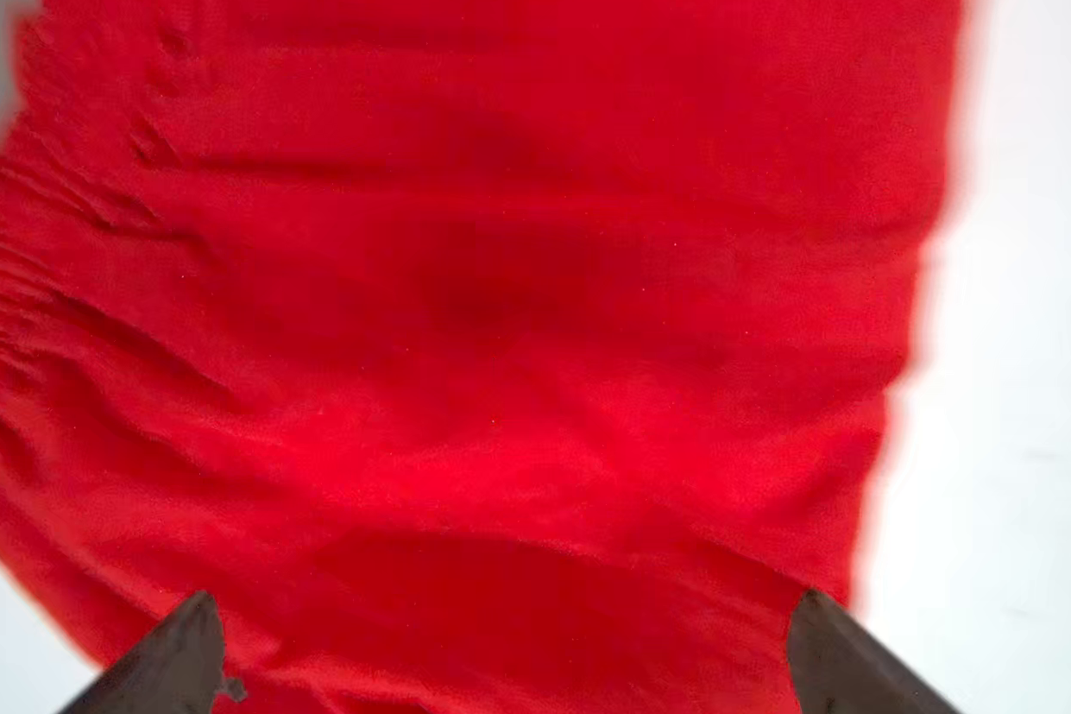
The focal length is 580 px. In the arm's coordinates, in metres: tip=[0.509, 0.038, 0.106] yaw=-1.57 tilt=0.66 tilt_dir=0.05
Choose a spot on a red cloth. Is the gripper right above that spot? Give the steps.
Red cloth: pixel (396, 316)
Where the gripper would land: (504, 532)
Offset right in the picture ≈ -0.029 m
Offset up in the picture ≈ 0.056 m
Picture right, in the arm's axes = (cos(yaw), sin(yaw)) = (cos(-1.57), sin(-1.57)) = (0.001, -1.000)
Picture up, in the arm's axes = (-sin(yaw), cos(yaw)) = (1.000, 0.001)
Move = offset right × picture right + offset up × picture up = -0.029 × (0.001, -1.000) + 0.056 × (1.000, 0.001) = (0.056, 0.029) m
Goal = tip + move = (0.509, 0.038) + (0.056, 0.029) = (0.565, 0.067) m
Length of the move = √(0.056² + 0.029²) = 0.063 m
Lined up (within 0.02 m)? 0.063 ≥ 0.02, so no
